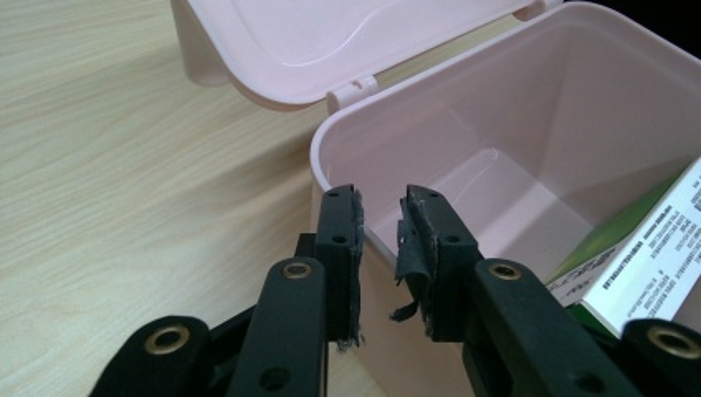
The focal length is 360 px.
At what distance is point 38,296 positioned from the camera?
0.201m

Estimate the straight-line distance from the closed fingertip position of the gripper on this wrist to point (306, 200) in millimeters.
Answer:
151

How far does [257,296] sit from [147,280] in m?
0.066

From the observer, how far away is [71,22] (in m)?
0.327

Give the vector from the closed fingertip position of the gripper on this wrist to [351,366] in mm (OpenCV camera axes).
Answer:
(-9, 88, 90)

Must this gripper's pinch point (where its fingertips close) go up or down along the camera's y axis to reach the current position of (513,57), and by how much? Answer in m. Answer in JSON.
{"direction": "up", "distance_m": 0.090}

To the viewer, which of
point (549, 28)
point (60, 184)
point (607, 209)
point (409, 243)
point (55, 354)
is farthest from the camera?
point (607, 209)

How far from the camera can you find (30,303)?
0.651ft

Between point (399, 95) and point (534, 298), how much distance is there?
10.1 cm

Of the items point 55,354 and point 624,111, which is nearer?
point 55,354

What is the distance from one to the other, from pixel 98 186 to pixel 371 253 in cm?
23.0

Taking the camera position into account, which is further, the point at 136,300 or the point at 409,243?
the point at 136,300

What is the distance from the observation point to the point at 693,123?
201 millimetres

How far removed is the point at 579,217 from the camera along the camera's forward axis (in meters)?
0.279

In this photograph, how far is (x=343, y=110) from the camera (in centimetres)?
12.1

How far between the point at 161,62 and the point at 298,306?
32.9cm

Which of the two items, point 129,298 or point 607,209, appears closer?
point 129,298

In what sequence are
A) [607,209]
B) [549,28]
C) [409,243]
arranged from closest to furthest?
[409,243], [549,28], [607,209]

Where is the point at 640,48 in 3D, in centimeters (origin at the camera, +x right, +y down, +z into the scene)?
(16.6, -8.6, 20.3)

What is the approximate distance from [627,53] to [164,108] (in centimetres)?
32.1

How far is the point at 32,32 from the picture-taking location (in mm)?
313

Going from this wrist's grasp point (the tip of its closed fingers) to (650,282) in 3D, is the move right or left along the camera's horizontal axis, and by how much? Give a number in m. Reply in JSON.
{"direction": "right", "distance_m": 0.116}

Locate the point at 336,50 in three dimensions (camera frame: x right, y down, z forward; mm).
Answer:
(-6, -65, 158)

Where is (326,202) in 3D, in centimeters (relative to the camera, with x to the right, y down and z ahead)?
(-0.6, 0.1, 9.4)

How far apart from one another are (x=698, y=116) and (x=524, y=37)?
0.346 feet

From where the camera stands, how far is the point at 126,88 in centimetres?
29.2

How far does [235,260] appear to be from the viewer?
22.7 cm
